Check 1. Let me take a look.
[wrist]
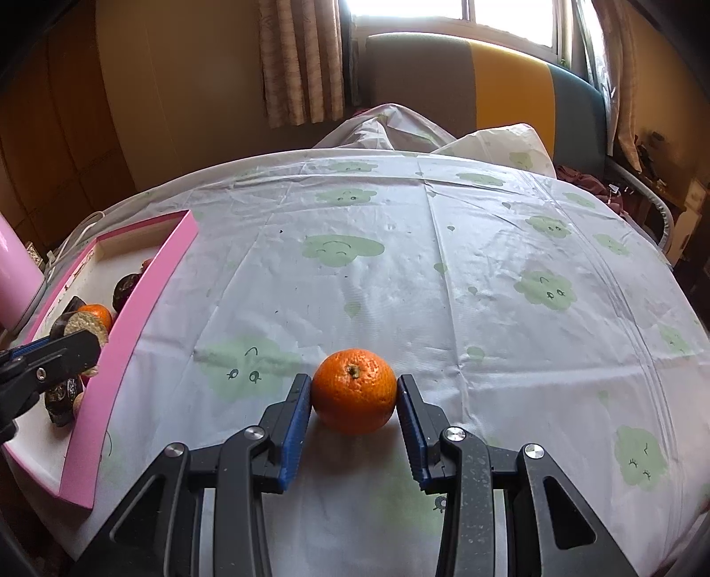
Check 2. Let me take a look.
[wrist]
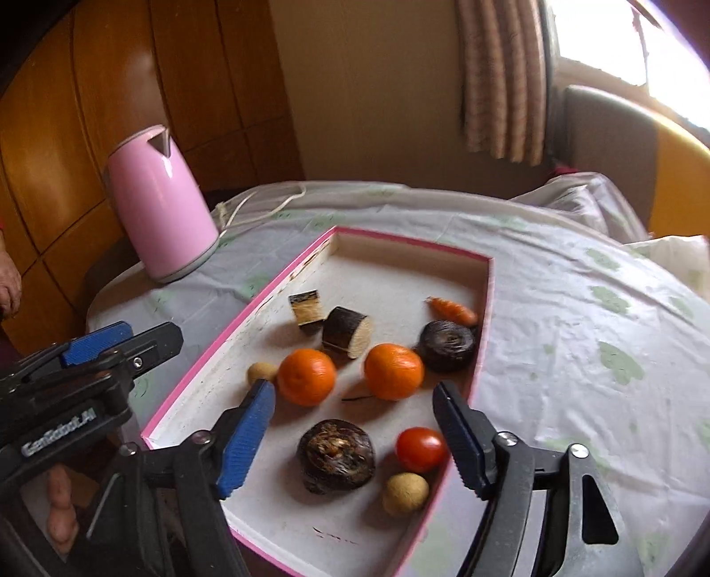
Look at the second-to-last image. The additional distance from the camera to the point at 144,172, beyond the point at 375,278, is 94.4 cm.
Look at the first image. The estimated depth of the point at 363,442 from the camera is 11.9 cm.
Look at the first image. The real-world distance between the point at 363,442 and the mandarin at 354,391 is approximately 3.4 cm.
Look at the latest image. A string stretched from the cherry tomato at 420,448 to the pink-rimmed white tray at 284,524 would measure 9.6 cm.
